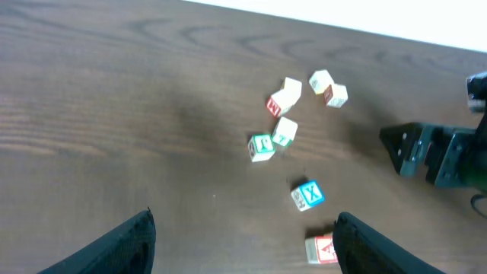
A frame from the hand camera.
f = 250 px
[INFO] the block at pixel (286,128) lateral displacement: right 2.5 inches
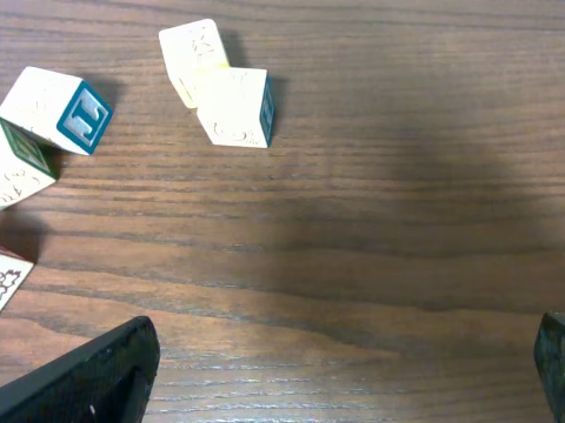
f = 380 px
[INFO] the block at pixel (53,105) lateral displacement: left 5.4 inches
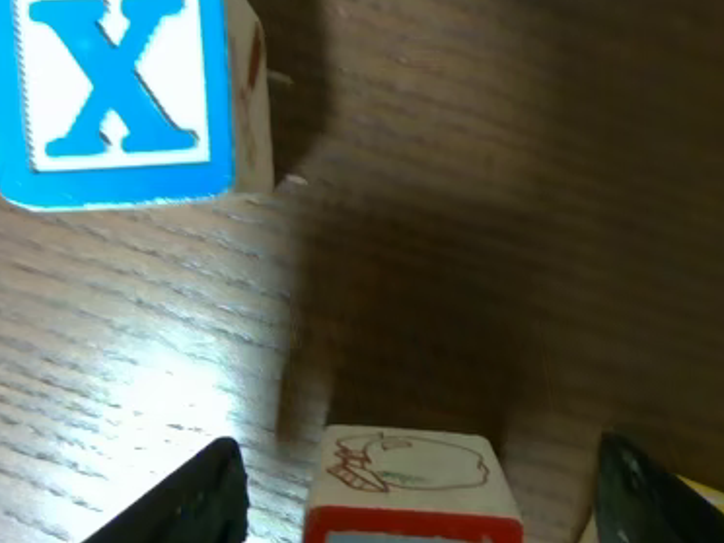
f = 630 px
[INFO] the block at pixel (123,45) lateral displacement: left 1.3 inches
